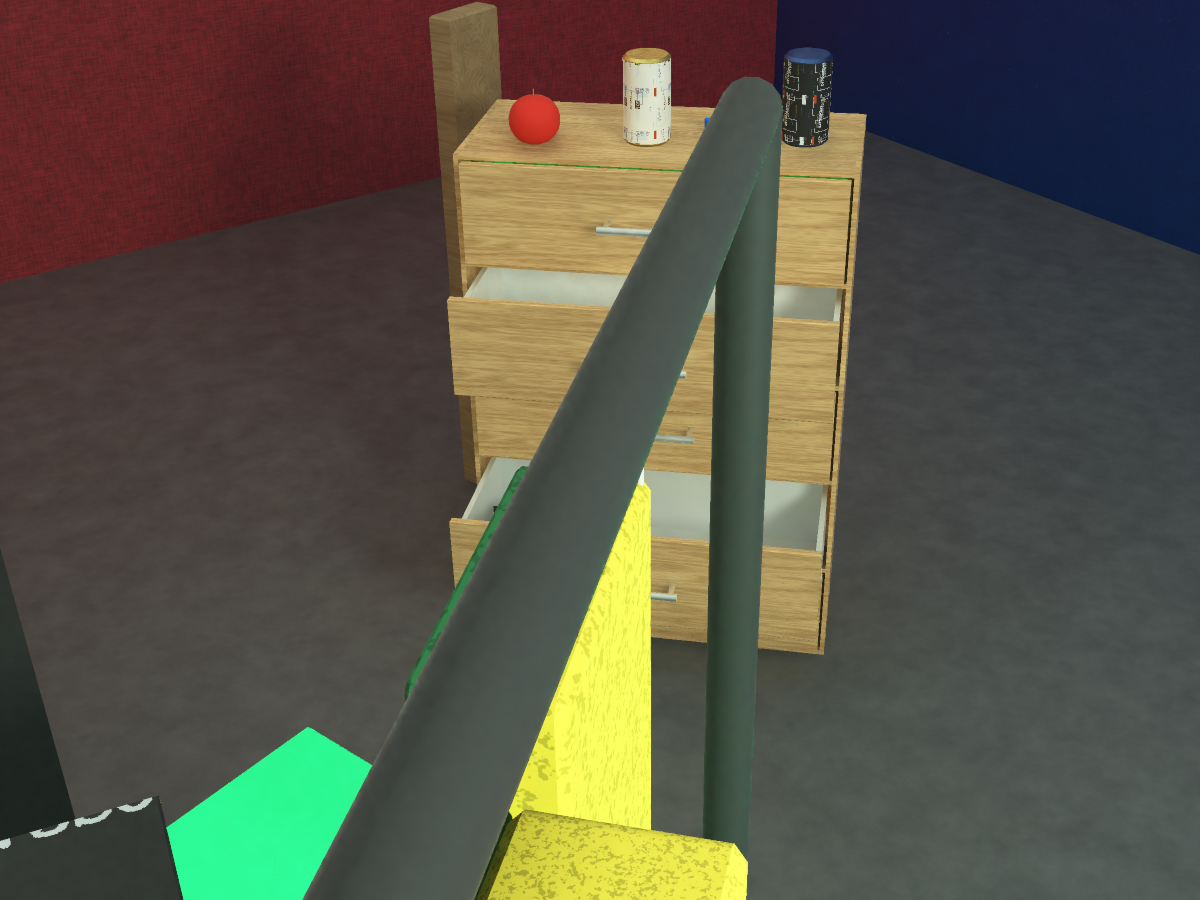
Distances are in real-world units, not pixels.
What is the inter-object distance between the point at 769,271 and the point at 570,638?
0.24 m

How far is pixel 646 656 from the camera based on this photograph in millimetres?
312

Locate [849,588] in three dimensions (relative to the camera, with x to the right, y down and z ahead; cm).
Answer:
(42.5, 23.6, 248.2)

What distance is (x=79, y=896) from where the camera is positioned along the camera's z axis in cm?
36.8

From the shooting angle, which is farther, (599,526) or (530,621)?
(599,526)

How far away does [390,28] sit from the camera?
3.96 metres

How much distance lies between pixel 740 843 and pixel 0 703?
783 millimetres

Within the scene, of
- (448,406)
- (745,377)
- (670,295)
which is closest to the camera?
(670,295)

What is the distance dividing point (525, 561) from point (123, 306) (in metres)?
3.52

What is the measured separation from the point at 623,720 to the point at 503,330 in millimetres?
1741

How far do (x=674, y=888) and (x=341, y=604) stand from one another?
2.34 m

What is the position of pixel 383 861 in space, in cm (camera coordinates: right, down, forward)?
(-2.3, 4.5, 15.8)

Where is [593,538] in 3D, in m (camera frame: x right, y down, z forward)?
(-0.001, 0.013, 0.218)

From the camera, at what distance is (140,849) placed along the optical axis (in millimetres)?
381

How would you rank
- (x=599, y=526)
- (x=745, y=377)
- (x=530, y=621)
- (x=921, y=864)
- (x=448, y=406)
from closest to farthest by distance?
(x=530, y=621)
(x=599, y=526)
(x=745, y=377)
(x=921, y=864)
(x=448, y=406)

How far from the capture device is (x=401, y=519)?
2691 millimetres

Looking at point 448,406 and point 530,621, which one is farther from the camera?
point 448,406

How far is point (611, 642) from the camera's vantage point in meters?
0.27

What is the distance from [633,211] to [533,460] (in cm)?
178.8

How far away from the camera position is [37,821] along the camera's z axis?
1.20 meters

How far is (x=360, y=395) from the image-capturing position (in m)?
3.11

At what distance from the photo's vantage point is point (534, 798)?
246mm
